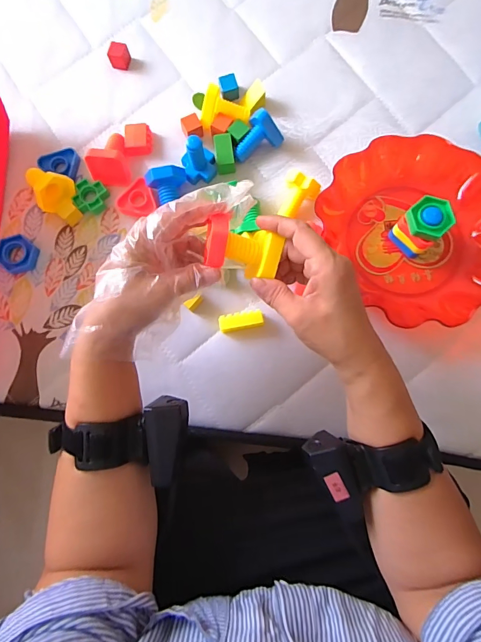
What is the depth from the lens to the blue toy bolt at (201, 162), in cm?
43.4
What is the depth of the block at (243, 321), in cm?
42.5
